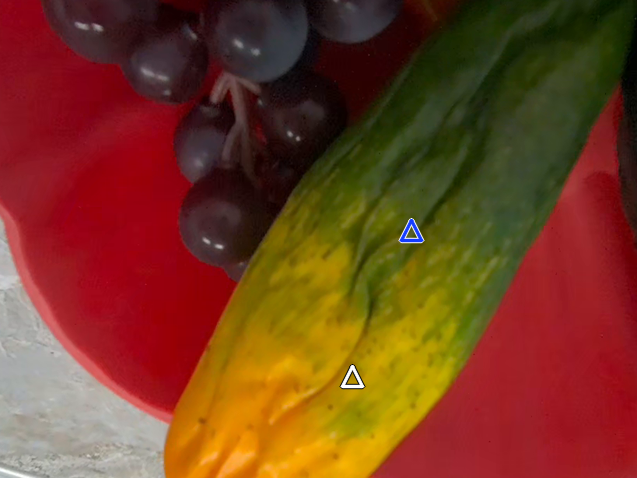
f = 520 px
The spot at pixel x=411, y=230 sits 3.4 inches from the camera.
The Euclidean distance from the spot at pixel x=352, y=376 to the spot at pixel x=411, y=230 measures 0.9 inches.
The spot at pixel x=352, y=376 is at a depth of 3.2 inches.
